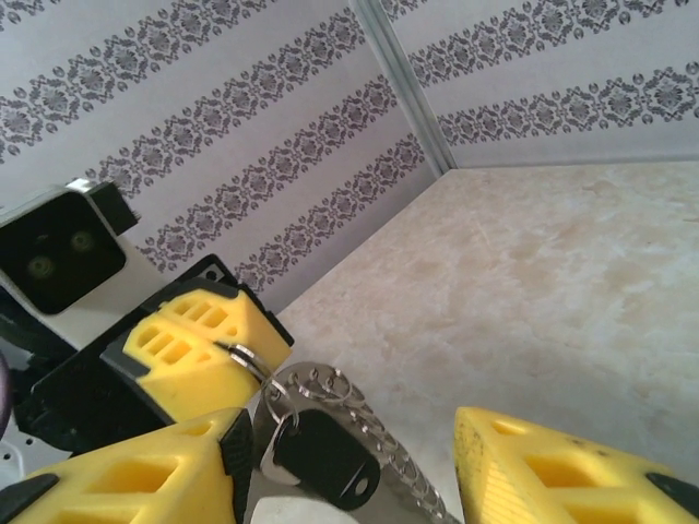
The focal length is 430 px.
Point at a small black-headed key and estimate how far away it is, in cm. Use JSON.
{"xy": [319, 452], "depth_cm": 14.4}
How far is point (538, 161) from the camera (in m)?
0.75
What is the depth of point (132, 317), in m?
0.19
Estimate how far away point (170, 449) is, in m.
0.07
